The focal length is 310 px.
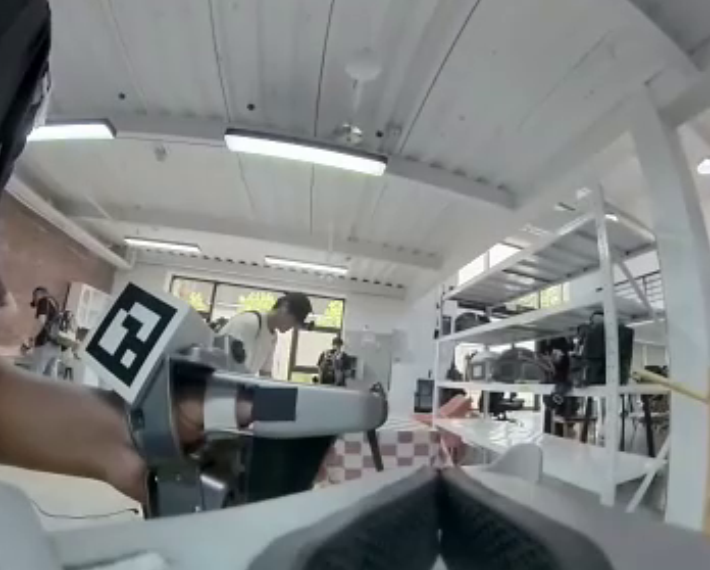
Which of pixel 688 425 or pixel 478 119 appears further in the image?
pixel 478 119

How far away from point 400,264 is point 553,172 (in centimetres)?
284.2

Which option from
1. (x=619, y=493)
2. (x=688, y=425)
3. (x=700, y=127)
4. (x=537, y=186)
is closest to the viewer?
(x=688, y=425)

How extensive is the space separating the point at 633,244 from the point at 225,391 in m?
2.194

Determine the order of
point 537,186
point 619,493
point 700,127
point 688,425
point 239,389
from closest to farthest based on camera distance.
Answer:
point 239,389 < point 688,425 < point 619,493 < point 537,186 < point 700,127

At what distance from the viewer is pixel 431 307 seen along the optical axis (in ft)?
19.736

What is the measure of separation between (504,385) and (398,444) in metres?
0.841

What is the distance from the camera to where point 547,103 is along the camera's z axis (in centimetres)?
183.9

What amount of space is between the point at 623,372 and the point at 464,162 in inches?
92.41

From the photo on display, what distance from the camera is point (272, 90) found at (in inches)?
91.29

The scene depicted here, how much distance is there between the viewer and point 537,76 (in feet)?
5.498

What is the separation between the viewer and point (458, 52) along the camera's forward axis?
1.709 m

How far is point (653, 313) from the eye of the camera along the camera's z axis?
111.5 centimetres

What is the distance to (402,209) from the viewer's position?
373.2 centimetres

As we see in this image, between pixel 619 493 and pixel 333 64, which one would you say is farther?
pixel 333 64

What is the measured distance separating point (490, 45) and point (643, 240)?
1580 millimetres

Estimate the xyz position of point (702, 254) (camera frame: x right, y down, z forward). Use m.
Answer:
(1.736, -0.216, 0.942)

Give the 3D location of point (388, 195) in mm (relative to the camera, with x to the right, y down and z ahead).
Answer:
(358, -1034, 3505)

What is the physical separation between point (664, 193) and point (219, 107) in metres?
3.353

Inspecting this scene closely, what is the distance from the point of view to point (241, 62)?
2.080 metres

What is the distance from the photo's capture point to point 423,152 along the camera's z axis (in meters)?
2.706

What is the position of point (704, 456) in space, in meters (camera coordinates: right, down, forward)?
(1.507, 0.764, 0.669)

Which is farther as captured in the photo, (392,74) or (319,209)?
(319,209)
